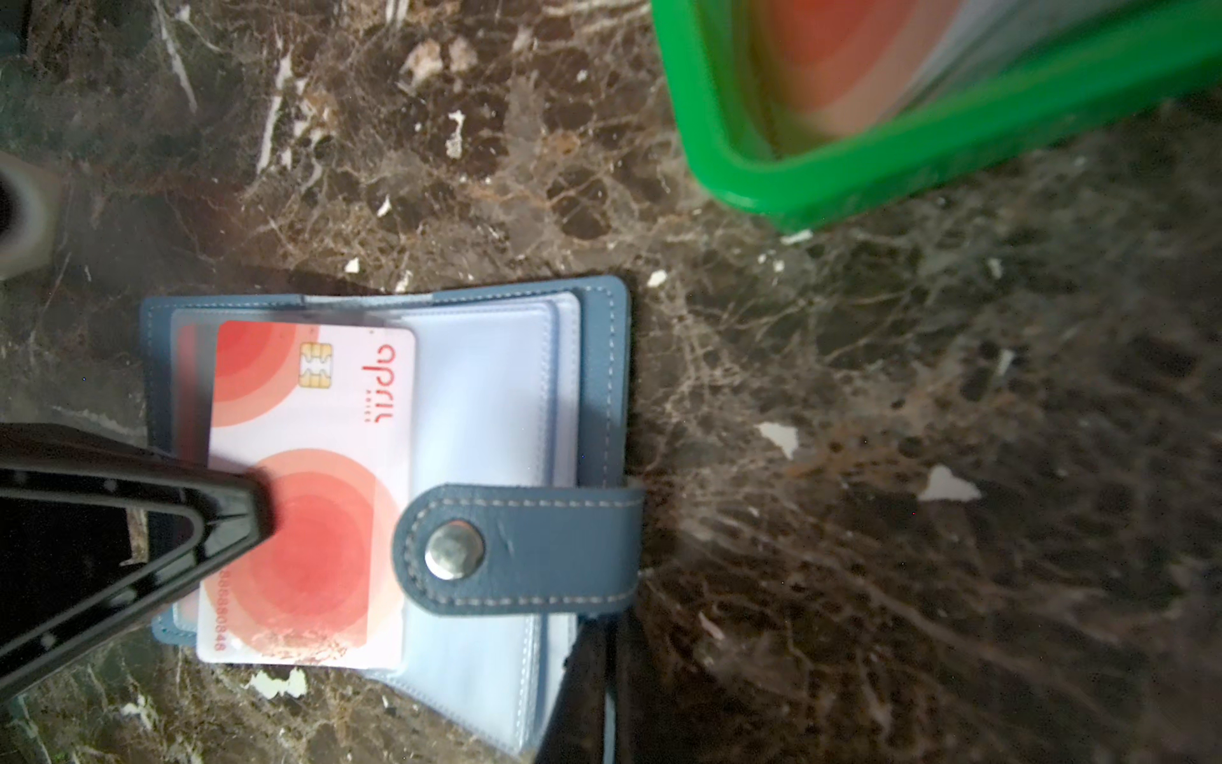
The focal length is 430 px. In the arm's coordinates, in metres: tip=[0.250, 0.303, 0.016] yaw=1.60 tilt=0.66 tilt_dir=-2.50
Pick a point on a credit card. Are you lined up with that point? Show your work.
Credit card: pixel (331, 411)
Going straight down, the gripper lands at: (607, 638)
Gap right in the image ~ -0.071 m
Gap up in the image ~ 0.047 m
Image right, in the arm's axes = (cos(yaw), sin(yaw)) = (cos(1.60), sin(1.60)) = (-0.029, 1.000)
Image up, in the arm's axes = (-sin(yaw), cos(yaw)) = (-1.000, -0.029)
Move = gap right * image right + gap up * image up = -0.071 * (-0.029, 1.000) + 0.047 * (-1.000, -0.029) = (-0.045, -0.072) m
Target = tip + move = (0.250, 0.303) + (-0.045, -0.072) = (0.205, 0.231) m
Distance to move = sqrt((-0.045)**2 + (-0.072)**2) = 0.085 m
Lined up (within 0.02 m)? 0.085 >= 0.02, so no
